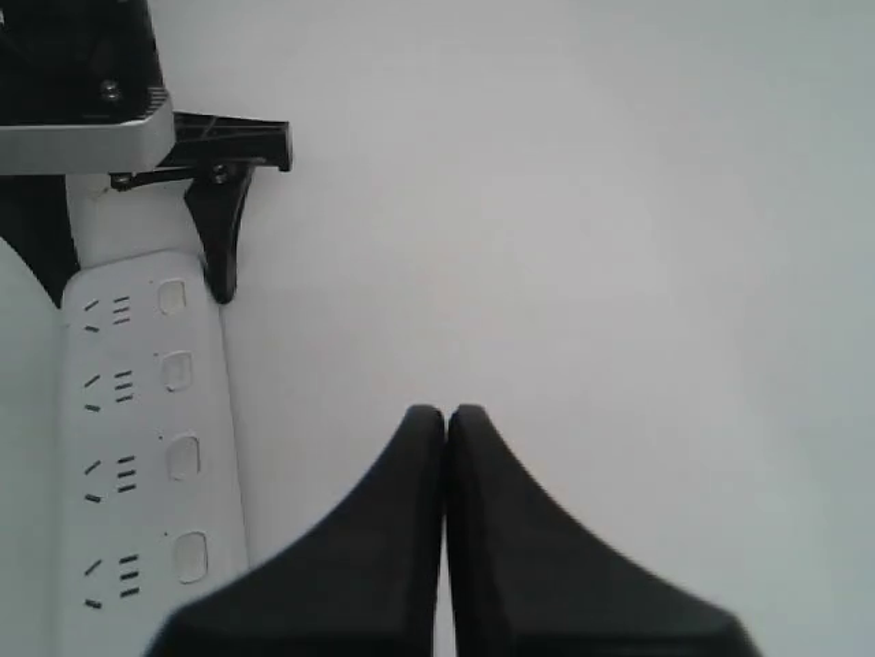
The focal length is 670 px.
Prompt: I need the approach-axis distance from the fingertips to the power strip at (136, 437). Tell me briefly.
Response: 0.159 metres.

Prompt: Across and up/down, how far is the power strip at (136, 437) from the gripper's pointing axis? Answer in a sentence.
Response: You'd move 0.132 metres left and 0.087 metres down.

